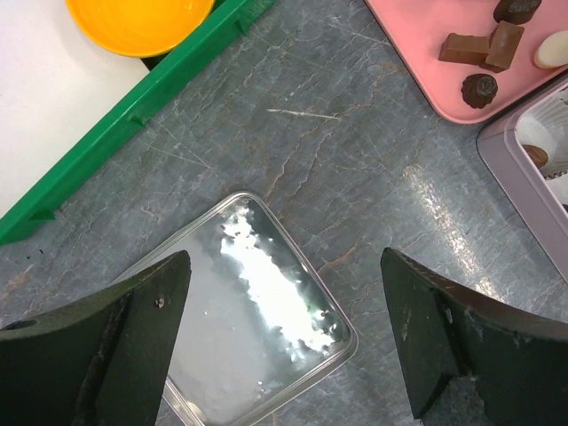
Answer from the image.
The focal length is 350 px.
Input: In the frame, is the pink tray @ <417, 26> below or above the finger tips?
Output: above
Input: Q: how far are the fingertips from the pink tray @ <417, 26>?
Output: 268 millimetres
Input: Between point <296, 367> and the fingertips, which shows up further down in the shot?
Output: point <296, 367>
